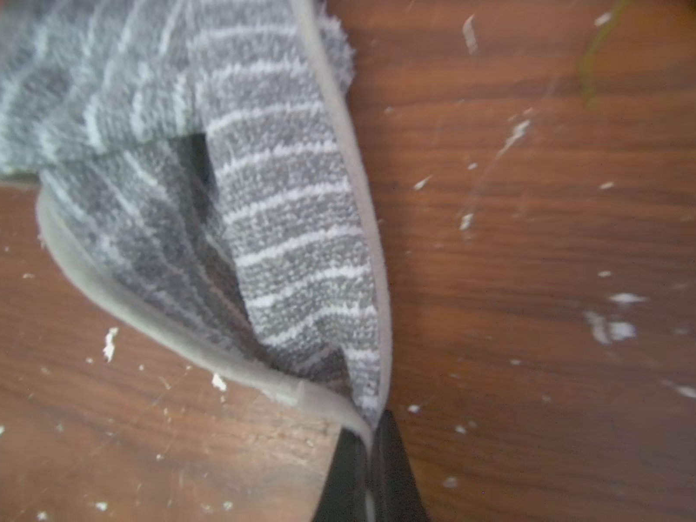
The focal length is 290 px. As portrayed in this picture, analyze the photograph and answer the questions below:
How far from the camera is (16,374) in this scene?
15.3cm

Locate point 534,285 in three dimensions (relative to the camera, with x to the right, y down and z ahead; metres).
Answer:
(0.063, 0.008, 0.096)

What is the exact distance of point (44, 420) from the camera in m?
0.146

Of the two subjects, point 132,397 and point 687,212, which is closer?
point 687,212

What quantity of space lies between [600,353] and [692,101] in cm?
7.9

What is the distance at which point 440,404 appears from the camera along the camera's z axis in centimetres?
10.2

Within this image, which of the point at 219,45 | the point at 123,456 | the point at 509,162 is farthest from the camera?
the point at 123,456

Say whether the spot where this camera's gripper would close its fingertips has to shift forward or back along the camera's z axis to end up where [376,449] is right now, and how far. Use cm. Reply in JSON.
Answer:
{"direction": "back", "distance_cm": 1.8}

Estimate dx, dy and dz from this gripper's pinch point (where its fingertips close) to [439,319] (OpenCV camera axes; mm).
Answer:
(30, -32, 9)

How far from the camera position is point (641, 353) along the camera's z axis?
0.088 metres

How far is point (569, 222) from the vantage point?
0.094 metres

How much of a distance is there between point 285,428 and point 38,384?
5.23 inches

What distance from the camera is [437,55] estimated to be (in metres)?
0.108

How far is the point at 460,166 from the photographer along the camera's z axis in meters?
0.104

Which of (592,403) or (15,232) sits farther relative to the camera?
(15,232)

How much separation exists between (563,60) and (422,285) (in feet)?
0.282

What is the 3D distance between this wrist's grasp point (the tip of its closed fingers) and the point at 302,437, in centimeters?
3.1

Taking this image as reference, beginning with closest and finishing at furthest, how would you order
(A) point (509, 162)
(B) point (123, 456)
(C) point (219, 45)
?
(C) point (219, 45), (A) point (509, 162), (B) point (123, 456)

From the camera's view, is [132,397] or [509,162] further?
[132,397]

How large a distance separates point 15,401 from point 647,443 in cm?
26.8

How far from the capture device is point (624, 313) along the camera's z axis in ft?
0.293

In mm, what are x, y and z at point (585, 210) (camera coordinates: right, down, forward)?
(78, -15, 93)

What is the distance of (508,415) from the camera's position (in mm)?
96

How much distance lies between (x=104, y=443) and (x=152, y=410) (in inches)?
1.22

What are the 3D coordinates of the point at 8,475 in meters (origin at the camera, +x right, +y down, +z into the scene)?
(-0.169, 0.099, 0.150)

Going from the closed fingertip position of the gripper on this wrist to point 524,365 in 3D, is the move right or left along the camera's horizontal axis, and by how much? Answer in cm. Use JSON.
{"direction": "right", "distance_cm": 5.6}

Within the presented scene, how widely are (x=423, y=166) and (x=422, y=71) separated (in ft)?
0.112
